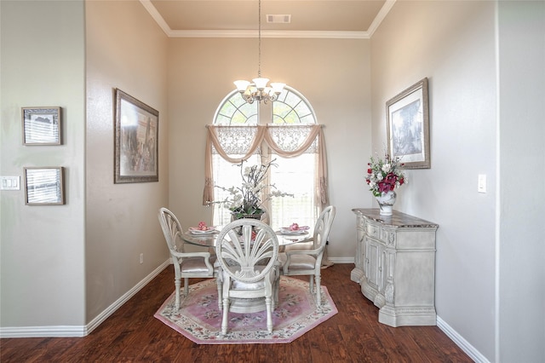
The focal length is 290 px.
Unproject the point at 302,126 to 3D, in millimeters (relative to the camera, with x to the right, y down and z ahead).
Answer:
(472, -858, 4555)

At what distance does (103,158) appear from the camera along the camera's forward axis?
282cm

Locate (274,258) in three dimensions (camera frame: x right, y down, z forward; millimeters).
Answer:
(18, 638, 2414)

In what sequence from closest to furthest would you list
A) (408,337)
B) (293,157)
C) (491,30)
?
(491,30)
(408,337)
(293,157)

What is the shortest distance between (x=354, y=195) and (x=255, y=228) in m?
2.30

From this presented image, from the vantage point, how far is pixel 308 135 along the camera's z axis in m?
4.55

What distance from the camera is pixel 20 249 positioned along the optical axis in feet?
8.19

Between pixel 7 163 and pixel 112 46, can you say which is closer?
pixel 7 163

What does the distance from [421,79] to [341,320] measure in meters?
2.54

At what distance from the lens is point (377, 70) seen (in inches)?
169

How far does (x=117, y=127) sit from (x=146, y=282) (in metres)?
1.99

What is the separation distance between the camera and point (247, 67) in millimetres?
4578

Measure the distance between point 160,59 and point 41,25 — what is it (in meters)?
1.87

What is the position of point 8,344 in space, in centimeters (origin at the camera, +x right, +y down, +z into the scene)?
(-216, 133, 238)

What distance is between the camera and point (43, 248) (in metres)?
2.50

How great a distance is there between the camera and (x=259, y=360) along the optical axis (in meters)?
2.17

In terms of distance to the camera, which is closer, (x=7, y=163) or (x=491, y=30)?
(x=491, y=30)

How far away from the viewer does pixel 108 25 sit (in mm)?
2896

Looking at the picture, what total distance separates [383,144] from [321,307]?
2358mm

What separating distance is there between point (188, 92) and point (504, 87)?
399cm

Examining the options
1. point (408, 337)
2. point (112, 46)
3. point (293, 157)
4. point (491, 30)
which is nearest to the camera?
point (491, 30)

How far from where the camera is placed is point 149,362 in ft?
7.04
